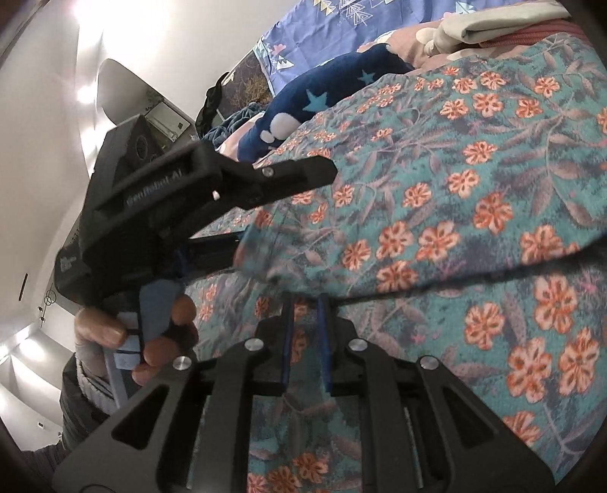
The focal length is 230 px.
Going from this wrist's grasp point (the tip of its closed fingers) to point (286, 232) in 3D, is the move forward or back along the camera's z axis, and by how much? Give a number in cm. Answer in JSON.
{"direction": "forward", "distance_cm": 4.2}

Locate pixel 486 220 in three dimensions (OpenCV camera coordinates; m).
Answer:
(0.078, -0.009, 0.077)

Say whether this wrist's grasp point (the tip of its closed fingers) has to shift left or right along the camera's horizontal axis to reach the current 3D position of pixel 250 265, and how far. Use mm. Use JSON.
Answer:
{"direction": "left", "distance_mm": 40}

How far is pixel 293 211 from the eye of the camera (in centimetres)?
18.3

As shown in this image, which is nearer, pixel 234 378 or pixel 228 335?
pixel 234 378

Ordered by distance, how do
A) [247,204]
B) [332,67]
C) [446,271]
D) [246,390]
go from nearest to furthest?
[246,390] < [446,271] < [247,204] < [332,67]

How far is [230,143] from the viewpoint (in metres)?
0.73

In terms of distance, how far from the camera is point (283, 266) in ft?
0.51

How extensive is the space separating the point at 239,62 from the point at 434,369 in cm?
156.6

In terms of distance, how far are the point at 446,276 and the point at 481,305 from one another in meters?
0.02

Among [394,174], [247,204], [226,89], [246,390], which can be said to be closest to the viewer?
[246,390]

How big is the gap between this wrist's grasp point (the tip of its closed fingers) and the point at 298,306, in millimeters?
8

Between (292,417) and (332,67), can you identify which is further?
(332,67)

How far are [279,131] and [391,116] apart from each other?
260 mm

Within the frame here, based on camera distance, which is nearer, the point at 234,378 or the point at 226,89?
the point at 234,378

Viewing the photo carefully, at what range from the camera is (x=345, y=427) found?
0.240 feet

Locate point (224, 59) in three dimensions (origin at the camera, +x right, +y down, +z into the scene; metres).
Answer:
(-0.495, -1.131, 1.061)

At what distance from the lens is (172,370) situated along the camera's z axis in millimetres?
63

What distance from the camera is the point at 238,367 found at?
6.8 centimetres

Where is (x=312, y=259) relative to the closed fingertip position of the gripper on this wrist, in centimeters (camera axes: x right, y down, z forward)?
(0.4, -2.5, 1.9)

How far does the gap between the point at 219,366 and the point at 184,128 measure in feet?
14.07

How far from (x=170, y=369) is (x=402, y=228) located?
0.396 feet

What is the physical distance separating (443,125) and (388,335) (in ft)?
0.45

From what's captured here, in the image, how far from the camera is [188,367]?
0.217ft

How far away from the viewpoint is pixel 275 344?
0.09 meters

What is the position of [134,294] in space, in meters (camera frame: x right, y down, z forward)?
(-0.093, 0.029, 0.100)

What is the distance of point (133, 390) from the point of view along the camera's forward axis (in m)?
0.08
